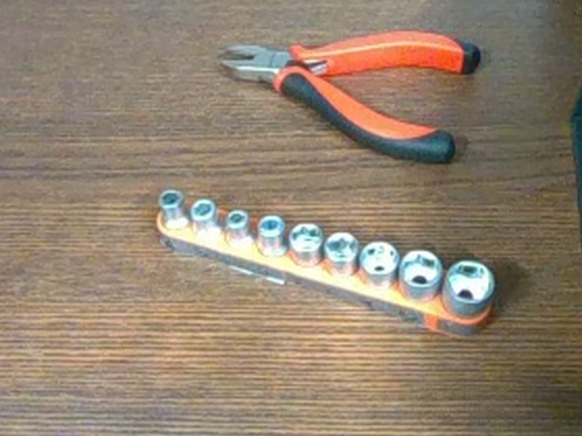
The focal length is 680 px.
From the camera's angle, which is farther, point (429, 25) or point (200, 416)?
point (429, 25)

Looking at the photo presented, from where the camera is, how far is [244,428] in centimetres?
21.1

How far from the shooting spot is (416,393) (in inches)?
8.31

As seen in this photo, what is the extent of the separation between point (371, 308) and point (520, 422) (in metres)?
0.063

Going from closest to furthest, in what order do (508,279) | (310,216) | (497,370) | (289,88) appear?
(497,370) → (508,279) → (310,216) → (289,88)

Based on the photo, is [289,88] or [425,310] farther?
[289,88]

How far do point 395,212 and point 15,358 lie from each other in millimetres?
141

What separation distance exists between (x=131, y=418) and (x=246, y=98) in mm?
146

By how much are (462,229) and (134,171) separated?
13.2cm

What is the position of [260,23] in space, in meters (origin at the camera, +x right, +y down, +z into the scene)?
(-0.013, -0.092, 0.332)

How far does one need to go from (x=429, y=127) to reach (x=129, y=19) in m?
0.157

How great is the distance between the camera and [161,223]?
249mm

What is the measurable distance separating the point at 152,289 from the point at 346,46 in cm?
13.3

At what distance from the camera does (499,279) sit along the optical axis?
9.18 inches

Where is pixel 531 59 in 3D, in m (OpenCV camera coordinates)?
(0.110, -0.073, 0.301)

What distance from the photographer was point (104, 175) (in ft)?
0.926

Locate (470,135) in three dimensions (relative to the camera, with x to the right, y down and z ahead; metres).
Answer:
(0.075, -0.034, 0.276)

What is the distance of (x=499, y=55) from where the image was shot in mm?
304

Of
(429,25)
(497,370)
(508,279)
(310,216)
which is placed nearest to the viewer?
(497,370)

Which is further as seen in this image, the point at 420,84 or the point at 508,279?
the point at 420,84

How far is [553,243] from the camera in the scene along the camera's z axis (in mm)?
239

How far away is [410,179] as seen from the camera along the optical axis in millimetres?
265

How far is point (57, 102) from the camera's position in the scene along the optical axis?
0.310m
